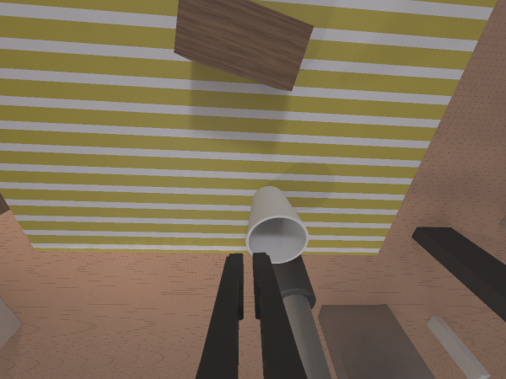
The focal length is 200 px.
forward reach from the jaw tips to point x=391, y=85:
186mm
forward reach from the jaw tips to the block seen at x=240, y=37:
123mm
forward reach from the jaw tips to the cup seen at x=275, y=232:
143mm
